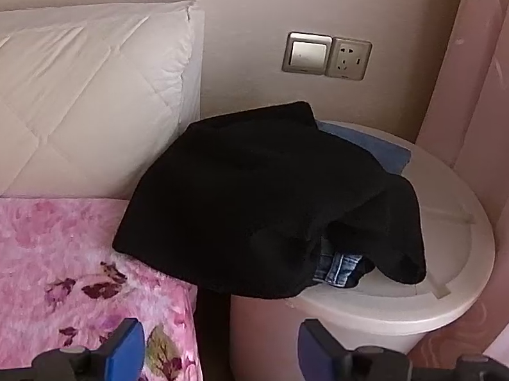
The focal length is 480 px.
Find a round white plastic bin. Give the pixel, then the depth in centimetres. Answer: (423, 291), 66.6 cm
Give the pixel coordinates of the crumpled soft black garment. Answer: (263, 214)
